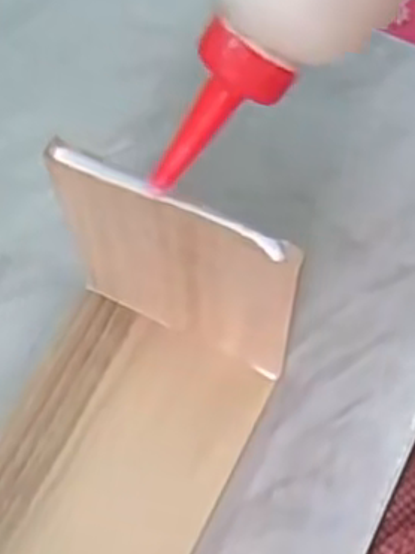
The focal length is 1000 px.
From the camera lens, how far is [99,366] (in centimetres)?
40.0

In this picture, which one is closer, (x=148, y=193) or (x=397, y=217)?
(x=148, y=193)

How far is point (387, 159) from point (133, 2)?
0.144 m

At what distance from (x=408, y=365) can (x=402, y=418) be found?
2.2 cm

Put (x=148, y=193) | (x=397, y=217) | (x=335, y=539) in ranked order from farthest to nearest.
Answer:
(x=397, y=217) > (x=335, y=539) > (x=148, y=193)

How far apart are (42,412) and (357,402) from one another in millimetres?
123

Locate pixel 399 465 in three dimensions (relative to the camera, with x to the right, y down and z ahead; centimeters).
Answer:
(7.4, 7.3, 39.0)

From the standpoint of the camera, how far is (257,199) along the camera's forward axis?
0.434 metres

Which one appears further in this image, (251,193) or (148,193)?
(251,193)

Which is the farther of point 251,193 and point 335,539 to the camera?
point 251,193

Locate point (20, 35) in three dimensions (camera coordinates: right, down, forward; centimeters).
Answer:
(-8.8, -11.4, 46.9)

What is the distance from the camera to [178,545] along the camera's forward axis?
14.79 inches

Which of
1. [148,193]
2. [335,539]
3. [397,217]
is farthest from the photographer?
[397,217]

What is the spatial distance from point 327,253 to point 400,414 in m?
0.075

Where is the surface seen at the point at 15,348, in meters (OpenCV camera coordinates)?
(-0.076, 0.028, 0.406)

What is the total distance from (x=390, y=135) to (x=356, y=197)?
0.115 ft

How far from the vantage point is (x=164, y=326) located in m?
0.405

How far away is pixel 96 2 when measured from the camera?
47.4cm

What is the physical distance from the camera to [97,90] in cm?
45.3

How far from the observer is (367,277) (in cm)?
41.7

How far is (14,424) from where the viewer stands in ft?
1.291

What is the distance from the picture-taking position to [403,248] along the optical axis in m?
0.424

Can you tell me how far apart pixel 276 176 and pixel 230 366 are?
0.298 feet
